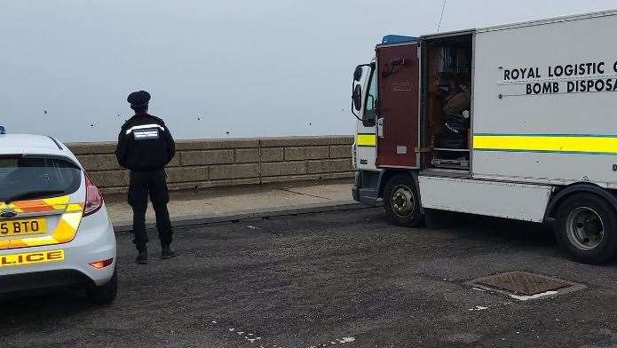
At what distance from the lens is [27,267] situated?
585 cm

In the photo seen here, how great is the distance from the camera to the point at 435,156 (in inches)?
406

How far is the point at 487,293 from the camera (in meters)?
6.76

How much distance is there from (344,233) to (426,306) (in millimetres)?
4057

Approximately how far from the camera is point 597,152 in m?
7.77

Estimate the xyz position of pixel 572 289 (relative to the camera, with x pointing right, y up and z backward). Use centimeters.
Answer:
(246, -108, -684)

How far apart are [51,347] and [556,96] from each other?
572 cm

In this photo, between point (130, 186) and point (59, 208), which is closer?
point (59, 208)

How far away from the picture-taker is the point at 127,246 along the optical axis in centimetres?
966

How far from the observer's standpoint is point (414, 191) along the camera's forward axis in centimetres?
1035

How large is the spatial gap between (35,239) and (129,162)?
2.58 metres

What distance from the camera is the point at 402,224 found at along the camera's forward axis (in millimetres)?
10687

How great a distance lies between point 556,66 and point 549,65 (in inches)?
3.3

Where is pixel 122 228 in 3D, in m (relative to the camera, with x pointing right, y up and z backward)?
(-2.62, -0.77, -10.72)

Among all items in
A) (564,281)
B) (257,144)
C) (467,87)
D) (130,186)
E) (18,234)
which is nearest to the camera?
(18,234)

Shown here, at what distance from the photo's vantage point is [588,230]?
26.4 feet

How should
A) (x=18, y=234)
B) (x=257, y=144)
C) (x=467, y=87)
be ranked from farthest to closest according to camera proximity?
(x=257, y=144) > (x=467, y=87) > (x=18, y=234)

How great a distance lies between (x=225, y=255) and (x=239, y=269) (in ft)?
2.88

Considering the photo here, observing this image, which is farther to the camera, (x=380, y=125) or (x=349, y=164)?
(x=349, y=164)

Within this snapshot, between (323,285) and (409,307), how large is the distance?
3.80ft

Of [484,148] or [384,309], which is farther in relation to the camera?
[484,148]

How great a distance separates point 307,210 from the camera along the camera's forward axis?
1238cm

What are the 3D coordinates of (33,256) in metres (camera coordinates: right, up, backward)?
(-2.10, -0.63, -5.88)
